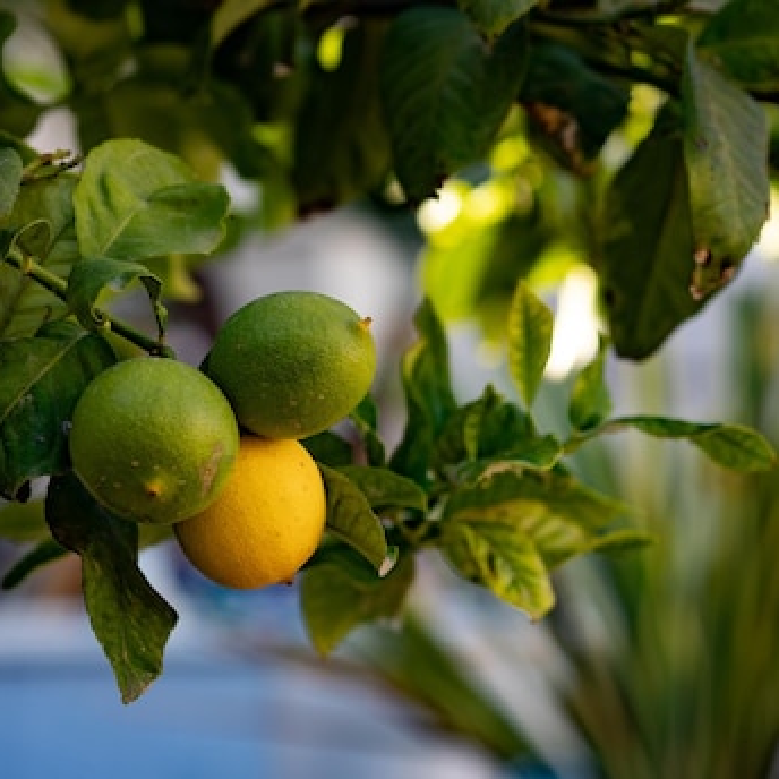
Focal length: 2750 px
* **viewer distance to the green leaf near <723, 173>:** 109.1 cm
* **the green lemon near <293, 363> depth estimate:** 101.3 cm
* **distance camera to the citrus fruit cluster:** 99.5 cm
